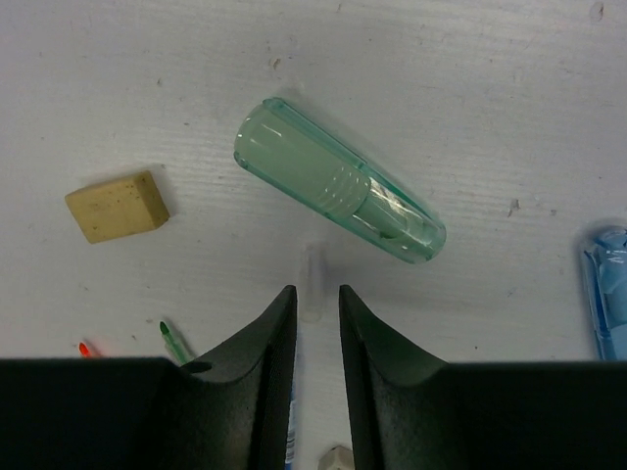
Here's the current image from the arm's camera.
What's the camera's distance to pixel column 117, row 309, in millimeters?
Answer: 186 millimeters
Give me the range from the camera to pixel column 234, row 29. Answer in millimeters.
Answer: 128 millimeters
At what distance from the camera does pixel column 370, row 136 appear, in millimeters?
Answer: 139 millimeters
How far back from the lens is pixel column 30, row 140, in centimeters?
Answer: 15.3 centimeters
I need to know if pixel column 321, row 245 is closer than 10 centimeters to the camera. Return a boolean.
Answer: false
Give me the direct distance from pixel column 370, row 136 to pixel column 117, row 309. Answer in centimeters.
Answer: 14.5 centimeters
